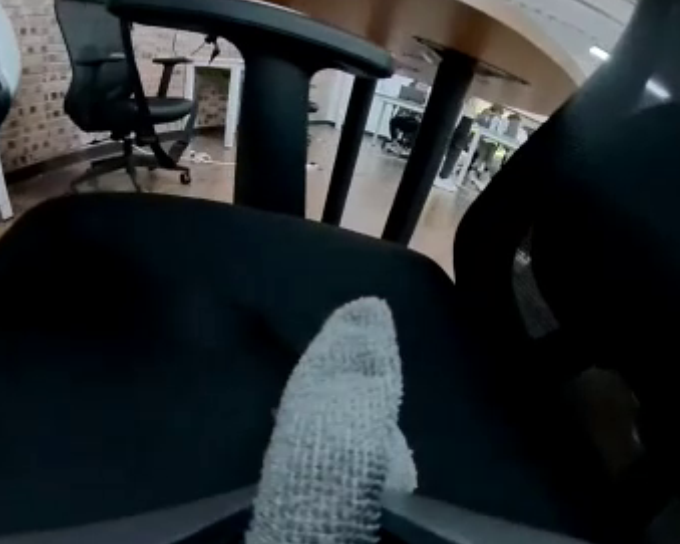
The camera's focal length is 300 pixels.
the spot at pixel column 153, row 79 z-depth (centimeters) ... 189.5
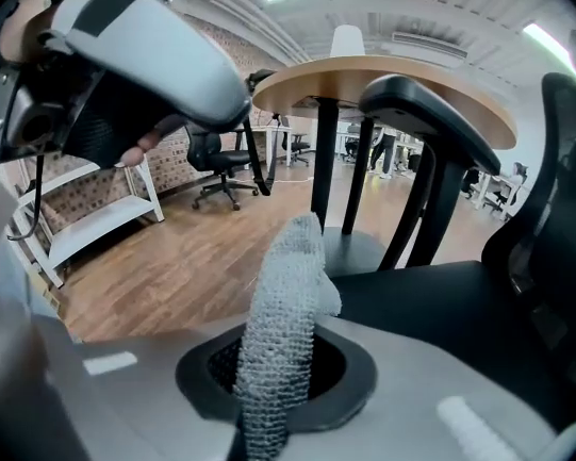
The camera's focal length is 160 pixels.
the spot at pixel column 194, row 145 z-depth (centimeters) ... 110.4
